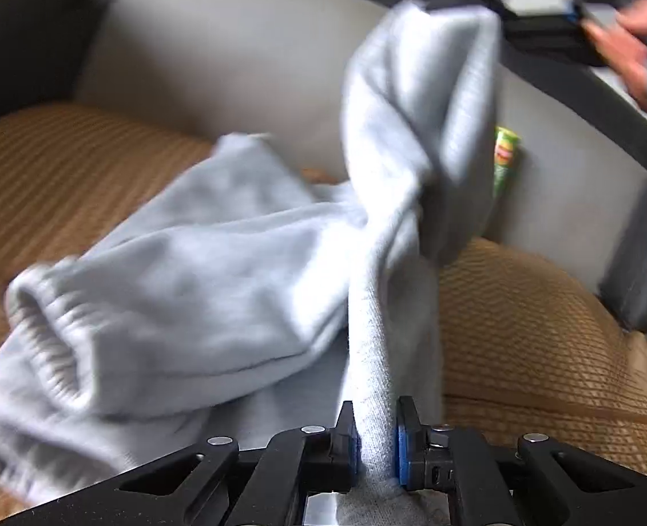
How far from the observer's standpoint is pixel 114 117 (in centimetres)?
62.9

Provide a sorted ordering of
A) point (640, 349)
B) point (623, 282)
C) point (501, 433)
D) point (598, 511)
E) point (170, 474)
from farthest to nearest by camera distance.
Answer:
point (623, 282) > point (640, 349) > point (501, 433) > point (170, 474) > point (598, 511)

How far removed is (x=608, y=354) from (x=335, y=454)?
0.625 m

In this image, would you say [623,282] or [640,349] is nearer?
[640,349]

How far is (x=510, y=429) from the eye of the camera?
33.4 centimetres

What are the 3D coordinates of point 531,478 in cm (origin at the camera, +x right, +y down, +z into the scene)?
(4.3, 4.5, 7.4)

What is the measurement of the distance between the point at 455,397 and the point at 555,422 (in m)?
0.127

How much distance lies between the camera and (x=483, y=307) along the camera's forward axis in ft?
1.625

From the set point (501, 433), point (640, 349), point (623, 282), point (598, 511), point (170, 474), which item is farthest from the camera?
point (623, 282)

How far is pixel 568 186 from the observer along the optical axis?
788 millimetres

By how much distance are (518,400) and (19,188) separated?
560mm

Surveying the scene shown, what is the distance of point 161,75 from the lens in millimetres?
678

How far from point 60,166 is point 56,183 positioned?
0.045 m

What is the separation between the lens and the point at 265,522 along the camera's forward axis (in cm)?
6.1

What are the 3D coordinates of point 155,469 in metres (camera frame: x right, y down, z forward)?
(-0.038, 0.043, 0.080)

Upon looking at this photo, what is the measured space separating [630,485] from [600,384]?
1.676ft

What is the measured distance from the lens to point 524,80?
0.713 meters

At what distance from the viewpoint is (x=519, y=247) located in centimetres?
82.7

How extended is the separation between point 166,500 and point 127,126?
656 millimetres

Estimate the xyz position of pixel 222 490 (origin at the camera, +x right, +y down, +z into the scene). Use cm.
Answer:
(-2.2, 4.5, 7.6)

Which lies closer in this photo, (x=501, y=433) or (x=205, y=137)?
(x=501, y=433)

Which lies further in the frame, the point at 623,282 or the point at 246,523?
the point at 623,282

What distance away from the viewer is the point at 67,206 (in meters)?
0.373
